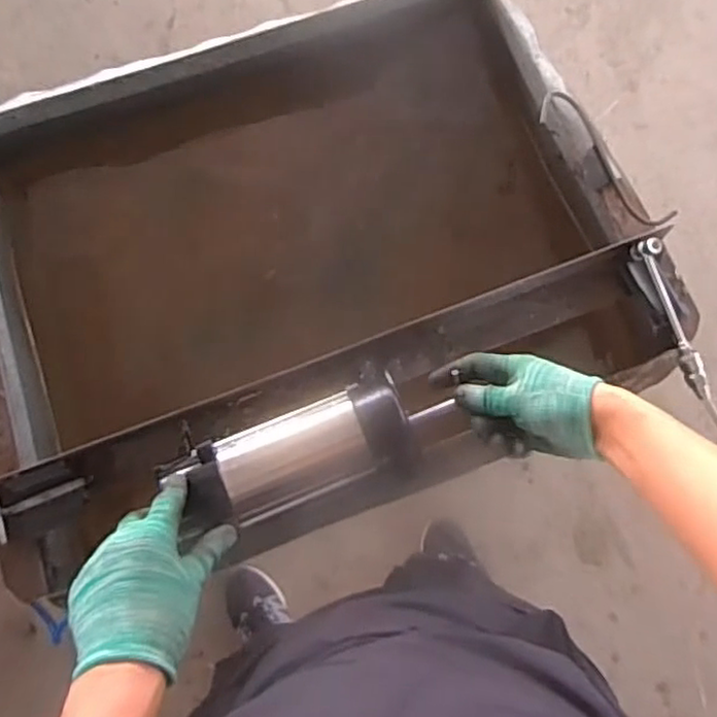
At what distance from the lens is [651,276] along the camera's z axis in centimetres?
70.1

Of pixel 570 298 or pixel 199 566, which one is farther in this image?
pixel 570 298

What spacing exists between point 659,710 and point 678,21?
170.4 cm

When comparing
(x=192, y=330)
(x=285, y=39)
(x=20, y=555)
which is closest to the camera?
(x=20, y=555)

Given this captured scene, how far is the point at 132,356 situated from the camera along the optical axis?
36.82 inches

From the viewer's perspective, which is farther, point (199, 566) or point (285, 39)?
point (285, 39)

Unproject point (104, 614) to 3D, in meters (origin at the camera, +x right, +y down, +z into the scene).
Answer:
(-0.184, 0.181, 0.512)

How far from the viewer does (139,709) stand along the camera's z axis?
474mm

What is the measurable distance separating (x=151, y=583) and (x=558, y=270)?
49.6 cm

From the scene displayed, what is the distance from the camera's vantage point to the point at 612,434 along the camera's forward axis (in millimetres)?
543

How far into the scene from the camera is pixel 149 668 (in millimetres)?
488

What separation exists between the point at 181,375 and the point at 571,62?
1.36m

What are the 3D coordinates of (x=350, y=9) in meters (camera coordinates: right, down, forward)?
(-0.009, -0.468, 0.834)

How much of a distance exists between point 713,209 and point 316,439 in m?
1.40

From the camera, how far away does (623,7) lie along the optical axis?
1.74 meters

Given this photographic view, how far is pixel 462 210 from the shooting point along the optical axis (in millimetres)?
887

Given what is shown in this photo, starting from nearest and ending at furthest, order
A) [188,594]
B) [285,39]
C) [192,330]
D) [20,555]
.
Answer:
[188,594], [20,555], [285,39], [192,330]

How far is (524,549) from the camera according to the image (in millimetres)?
1563

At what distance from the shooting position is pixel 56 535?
2.366 feet

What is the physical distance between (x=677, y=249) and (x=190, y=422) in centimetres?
133.7

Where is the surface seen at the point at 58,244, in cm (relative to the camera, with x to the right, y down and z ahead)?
(-42.0, -16.7, 92.3)

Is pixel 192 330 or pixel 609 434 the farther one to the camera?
pixel 192 330

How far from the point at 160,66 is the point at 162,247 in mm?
250
